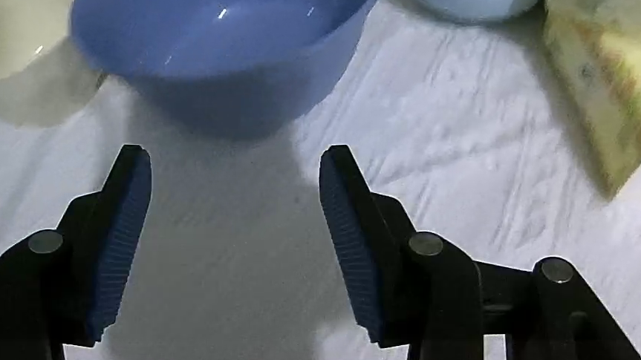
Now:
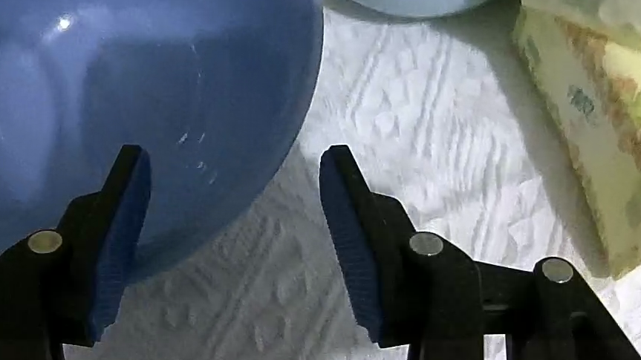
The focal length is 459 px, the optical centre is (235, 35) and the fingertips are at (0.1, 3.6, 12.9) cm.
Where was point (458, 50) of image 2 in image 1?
[504, 46]
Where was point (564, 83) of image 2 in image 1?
[576, 64]
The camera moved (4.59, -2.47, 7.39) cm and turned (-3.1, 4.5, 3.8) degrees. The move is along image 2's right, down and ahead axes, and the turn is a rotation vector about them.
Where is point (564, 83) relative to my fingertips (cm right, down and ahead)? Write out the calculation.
In image 1: (576, 64)
Lens distortion: too large to triangulate
Estimated depth: about 13.5 cm
Right of the camera: about 12.0 cm
Down from the camera: about 1.7 cm
From the fingertips = (right, down, depth) - fingertips = (12.0, 1.7, 13.5) - (0.1, 3.6, 12.9) = (11.9, -1.9, 0.6) cm
Is that point where the fingertips would close? no
